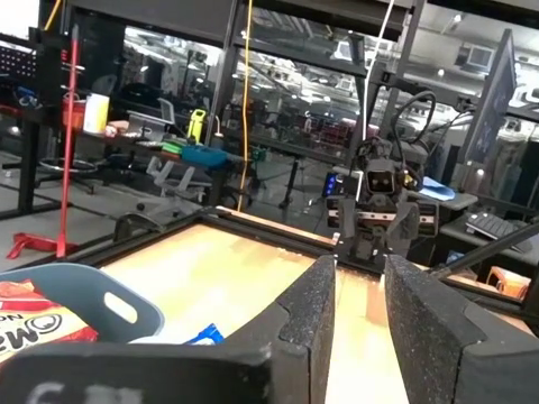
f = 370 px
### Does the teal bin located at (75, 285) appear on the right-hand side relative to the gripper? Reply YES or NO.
NO.

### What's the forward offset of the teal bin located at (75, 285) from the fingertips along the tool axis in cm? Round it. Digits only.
20

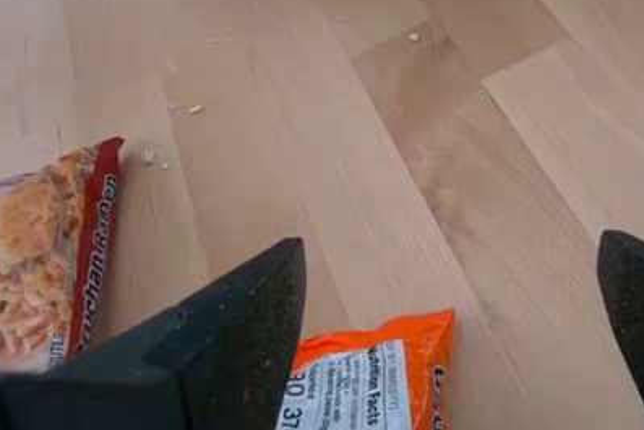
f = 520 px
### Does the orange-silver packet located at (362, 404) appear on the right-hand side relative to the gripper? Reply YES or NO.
NO.

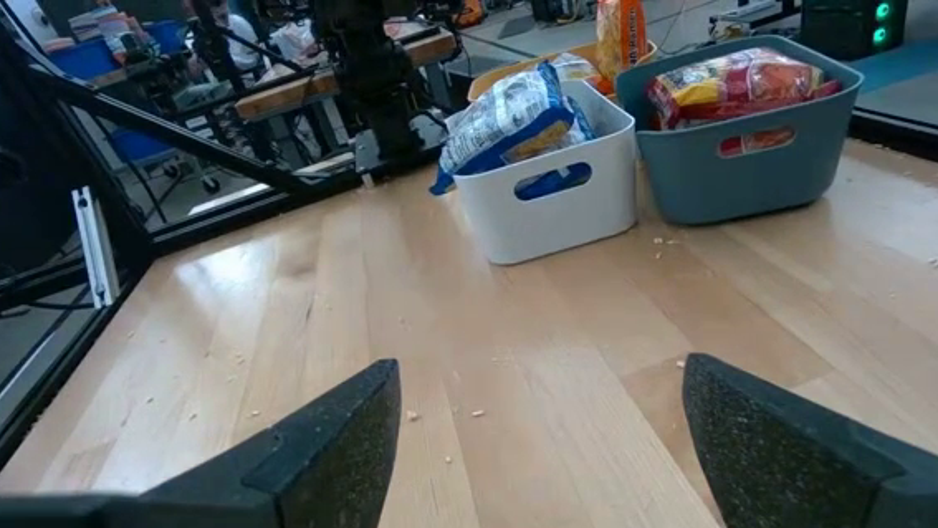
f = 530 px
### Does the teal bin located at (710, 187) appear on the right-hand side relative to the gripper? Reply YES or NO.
YES.

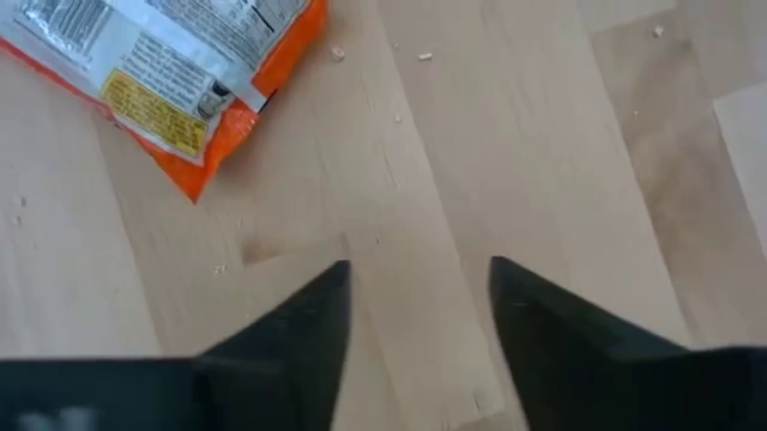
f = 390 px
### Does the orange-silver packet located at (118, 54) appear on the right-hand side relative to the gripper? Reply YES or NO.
NO.

